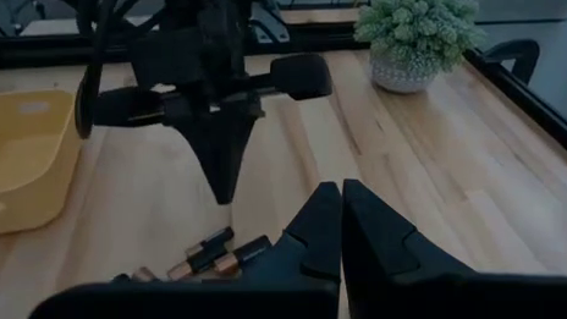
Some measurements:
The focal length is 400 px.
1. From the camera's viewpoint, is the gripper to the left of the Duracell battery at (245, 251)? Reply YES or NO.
NO
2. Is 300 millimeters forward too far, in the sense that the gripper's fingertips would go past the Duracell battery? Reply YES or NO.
YES
